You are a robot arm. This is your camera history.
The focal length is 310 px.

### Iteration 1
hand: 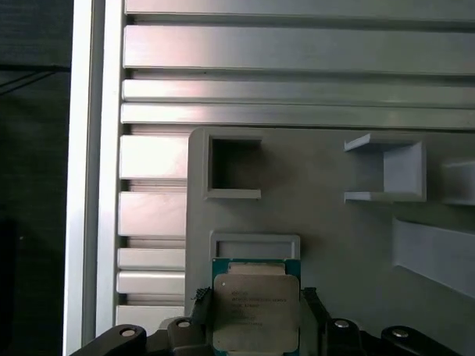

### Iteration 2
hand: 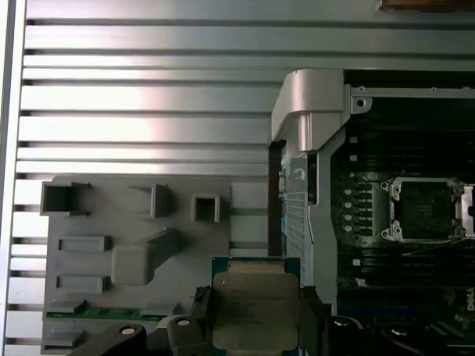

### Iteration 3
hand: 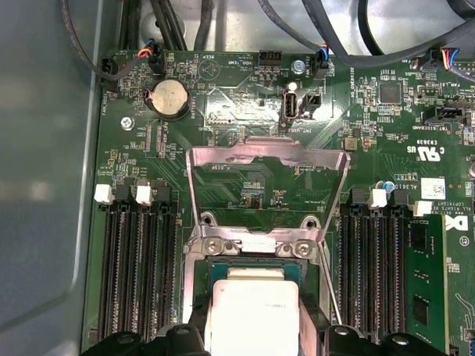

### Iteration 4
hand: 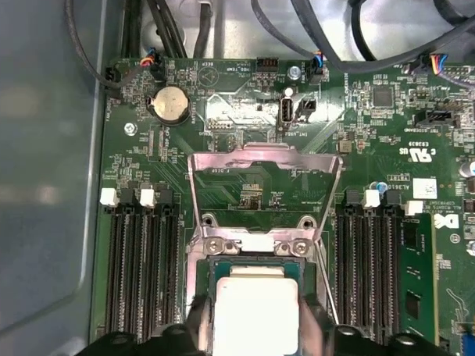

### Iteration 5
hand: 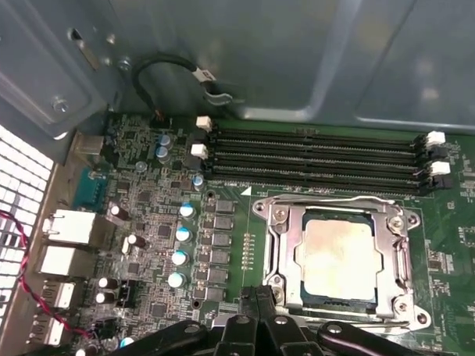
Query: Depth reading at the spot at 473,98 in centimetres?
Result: 17.8 centimetres.
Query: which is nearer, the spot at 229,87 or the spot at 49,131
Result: The spot at 49,131.
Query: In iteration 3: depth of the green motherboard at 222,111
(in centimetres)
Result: 17.3 centimetres.
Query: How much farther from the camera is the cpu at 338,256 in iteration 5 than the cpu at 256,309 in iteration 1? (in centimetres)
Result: 2.6 centimetres.
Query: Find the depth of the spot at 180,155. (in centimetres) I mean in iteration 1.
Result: 22.0 centimetres.
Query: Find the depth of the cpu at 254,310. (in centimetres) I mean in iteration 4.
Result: 16.0 centimetres.
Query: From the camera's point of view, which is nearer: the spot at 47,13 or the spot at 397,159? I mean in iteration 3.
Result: The spot at 47,13.
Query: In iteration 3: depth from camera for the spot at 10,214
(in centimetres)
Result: 11.2 centimetres.
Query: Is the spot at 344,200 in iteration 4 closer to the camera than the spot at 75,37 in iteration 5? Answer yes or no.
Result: No.
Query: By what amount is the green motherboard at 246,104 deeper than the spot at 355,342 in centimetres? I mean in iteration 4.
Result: 8.3 centimetres.
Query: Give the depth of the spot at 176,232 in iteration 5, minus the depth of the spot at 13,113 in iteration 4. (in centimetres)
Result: 7.0 centimetres.
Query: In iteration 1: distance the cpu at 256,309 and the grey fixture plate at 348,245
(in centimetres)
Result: 9.2 centimetres.
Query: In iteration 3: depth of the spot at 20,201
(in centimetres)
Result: 11.7 centimetres.
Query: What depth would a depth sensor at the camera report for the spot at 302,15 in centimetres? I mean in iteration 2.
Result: 39.2 centimetres.
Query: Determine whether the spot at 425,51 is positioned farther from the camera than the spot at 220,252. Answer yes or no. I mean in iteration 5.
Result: No.
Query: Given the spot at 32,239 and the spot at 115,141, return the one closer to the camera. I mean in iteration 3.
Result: The spot at 32,239.
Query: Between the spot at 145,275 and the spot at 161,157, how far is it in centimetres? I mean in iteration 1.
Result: 8.4 centimetres.
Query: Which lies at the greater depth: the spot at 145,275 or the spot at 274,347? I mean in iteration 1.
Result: The spot at 145,275.
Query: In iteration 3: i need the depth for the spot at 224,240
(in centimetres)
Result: 15.9 centimetres.
